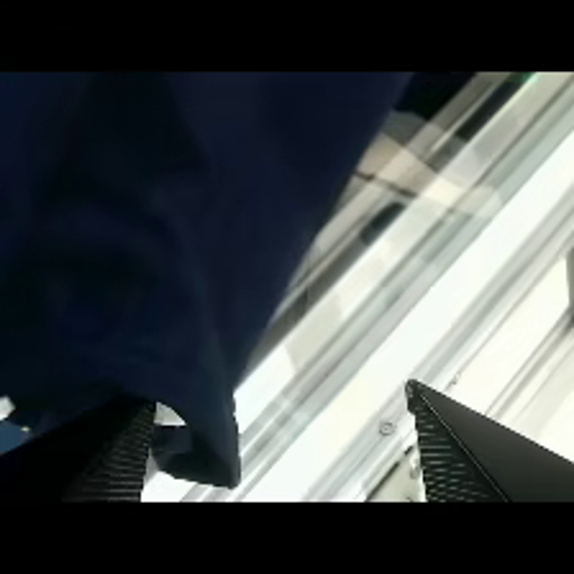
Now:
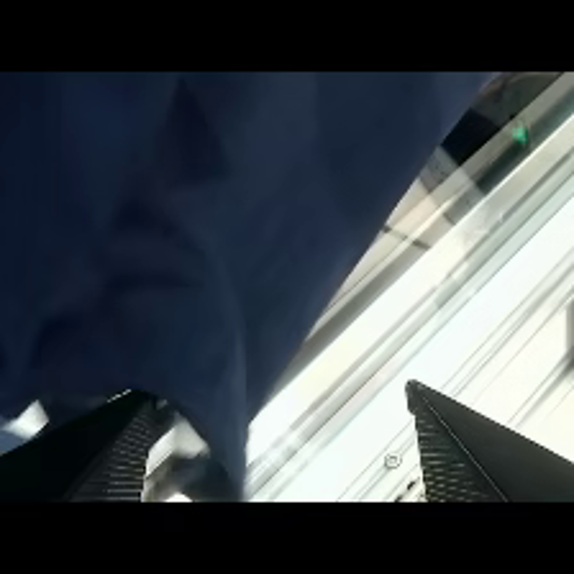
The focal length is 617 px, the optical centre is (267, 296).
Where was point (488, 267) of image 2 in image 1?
[479, 217]
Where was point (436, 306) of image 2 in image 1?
[425, 262]
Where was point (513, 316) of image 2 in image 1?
[510, 267]
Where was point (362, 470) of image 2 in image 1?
[358, 435]
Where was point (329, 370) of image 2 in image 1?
[312, 335]
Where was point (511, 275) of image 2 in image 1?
[504, 224]
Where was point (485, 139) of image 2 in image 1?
[467, 79]
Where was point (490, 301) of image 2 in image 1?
[484, 252]
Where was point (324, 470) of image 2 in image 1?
[316, 438]
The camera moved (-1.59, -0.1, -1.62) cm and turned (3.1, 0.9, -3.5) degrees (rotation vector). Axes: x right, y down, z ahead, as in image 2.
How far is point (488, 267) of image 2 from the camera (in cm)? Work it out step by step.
Match in image 1: (479, 217)
Lens distortion: small
With the camera's turn undone = (479, 217) rotated by (-3.1, -0.9, 3.5) degrees = (471, 264)
Parallax in x = 471 - 488 = -17 px
Pixels from centre = 471 - 267 = 204 px
Depth = (focal length × move right - pixels from centre × move ahead) / parallax = (617 × (-1.59) - 204 × (-1.62)) / (-17) = (-981.03 - (-330.48)) / (-17) = -650.55 / (-17) = 38.3 cm
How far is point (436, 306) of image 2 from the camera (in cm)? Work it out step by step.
Match in image 1: (425, 262)
Lens distortion: small
With the camera's turn undone = (425, 262) rotated by (-3.1, -0.9, 3.5) degrees = (415, 305)
Parallax in x = 415 - 436 = -21 px
Pixels from centre = 415 - 267 = 148 px
Depth = (focal length × move right - pixels from centre × move ahead) / parallax = (617 × (-1.59) - 148 × (-1.62)) / (-21) = (-981.03 - (-239.76)) / (-21) = -741.27 / (-21) = 35.3 cm
